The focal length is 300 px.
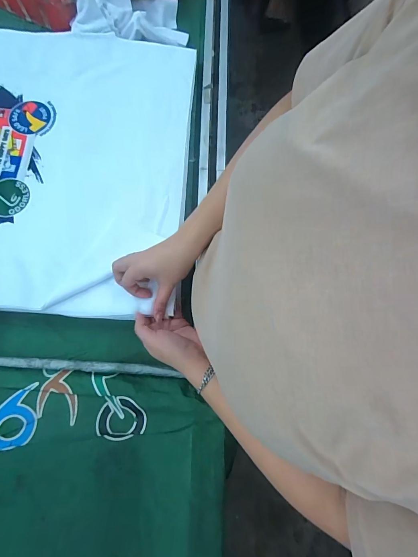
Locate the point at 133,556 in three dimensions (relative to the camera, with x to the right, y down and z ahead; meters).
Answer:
(-0.107, 0.389, 0.416)

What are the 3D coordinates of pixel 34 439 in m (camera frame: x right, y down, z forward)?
(-0.257, 0.236, 0.432)

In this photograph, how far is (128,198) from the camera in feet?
1.745

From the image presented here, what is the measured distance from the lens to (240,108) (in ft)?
5.293

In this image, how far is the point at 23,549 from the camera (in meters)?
0.402

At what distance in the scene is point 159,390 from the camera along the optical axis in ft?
1.479

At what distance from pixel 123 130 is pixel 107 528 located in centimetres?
66.8

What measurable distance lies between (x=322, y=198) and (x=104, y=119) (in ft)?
1.752

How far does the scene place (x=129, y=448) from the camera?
44.3cm

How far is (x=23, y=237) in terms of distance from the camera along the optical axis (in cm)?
47.5

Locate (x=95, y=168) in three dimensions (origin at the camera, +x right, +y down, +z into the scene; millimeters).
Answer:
(-208, -202, 540)

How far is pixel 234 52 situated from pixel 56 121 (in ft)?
4.764

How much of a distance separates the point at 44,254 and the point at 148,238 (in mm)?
165

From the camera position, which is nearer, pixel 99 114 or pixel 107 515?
pixel 107 515

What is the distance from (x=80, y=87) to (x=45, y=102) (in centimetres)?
7.5

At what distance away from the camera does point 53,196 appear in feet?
1.658

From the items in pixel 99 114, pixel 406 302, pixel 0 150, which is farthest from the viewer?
pixel 99 114

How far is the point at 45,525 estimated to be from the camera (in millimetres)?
412

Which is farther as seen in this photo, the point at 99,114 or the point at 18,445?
the point at 99,114

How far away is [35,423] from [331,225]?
48.6cm

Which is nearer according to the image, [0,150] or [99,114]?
[0,150]

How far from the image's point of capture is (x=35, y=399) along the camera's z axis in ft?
1.470

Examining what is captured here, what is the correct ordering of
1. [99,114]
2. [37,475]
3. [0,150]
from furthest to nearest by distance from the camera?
[99,114]
[0,150]
[37,475]
